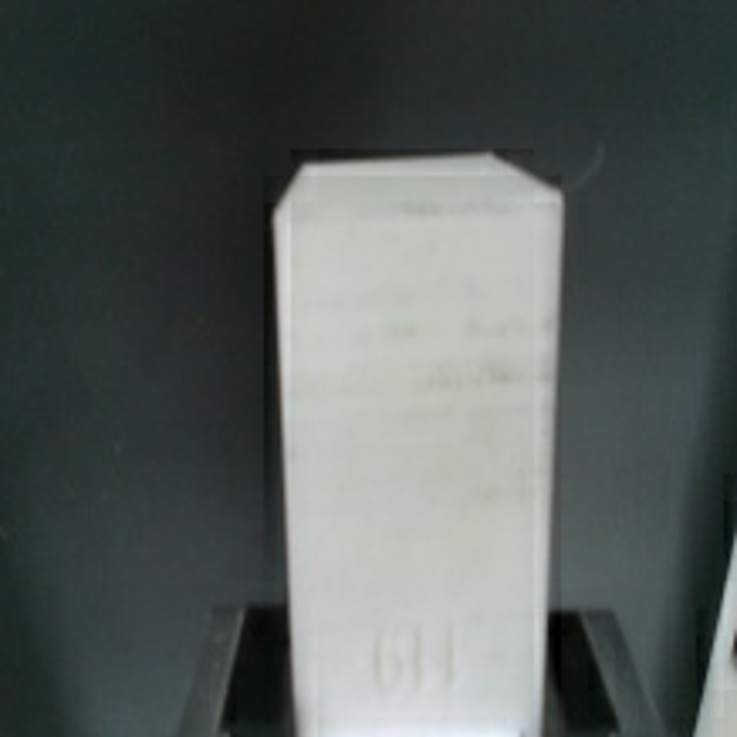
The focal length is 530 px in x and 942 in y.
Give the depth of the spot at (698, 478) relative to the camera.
165 millimetres
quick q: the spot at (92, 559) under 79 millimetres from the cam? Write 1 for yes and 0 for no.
0
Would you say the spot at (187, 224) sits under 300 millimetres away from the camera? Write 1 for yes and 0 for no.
1
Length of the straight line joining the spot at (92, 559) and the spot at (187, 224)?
59 millimetres
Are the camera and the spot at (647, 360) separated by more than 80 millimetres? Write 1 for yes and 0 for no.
1
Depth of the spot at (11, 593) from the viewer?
147 millimetres
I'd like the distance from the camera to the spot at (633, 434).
159 millimetres
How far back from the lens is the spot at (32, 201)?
130 millimetres
